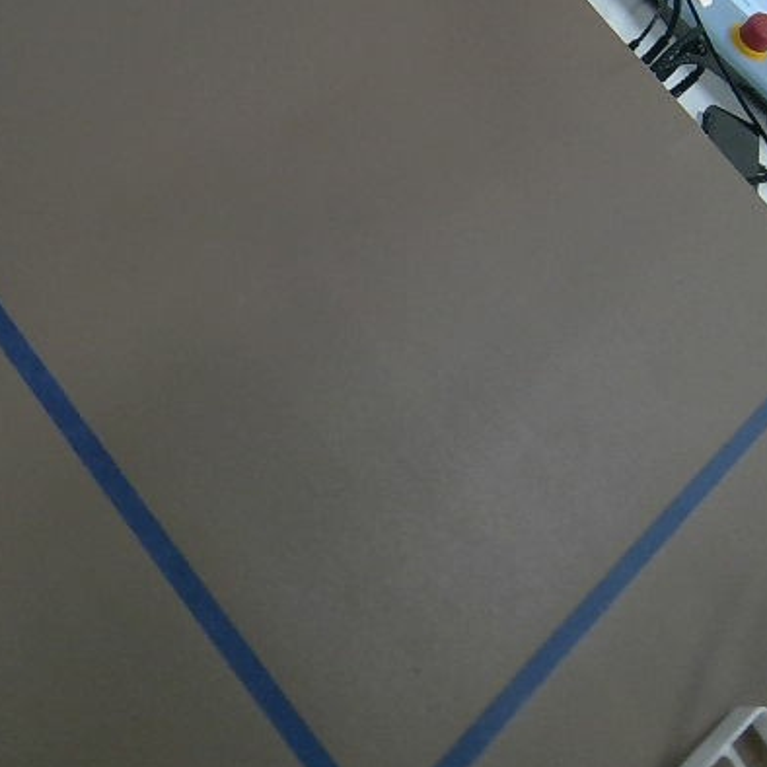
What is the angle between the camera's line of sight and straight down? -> About 31 degrees.
